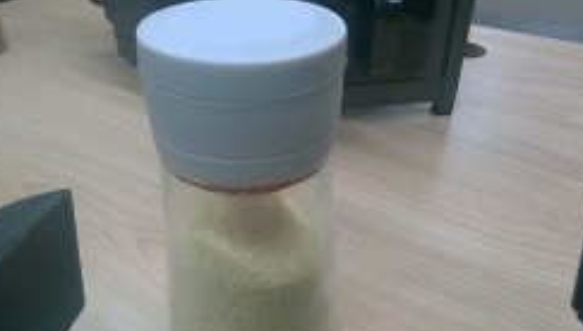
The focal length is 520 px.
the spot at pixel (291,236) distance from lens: 18.8 cm
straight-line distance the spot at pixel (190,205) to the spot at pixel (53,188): 22.7 cm
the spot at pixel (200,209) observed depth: 18.8 cm
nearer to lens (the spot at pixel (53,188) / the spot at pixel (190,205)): the spot at pixel (190,205)
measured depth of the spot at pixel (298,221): 18.7 cm
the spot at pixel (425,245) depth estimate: 32.3 cm
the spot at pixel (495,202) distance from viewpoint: 36.4 cm
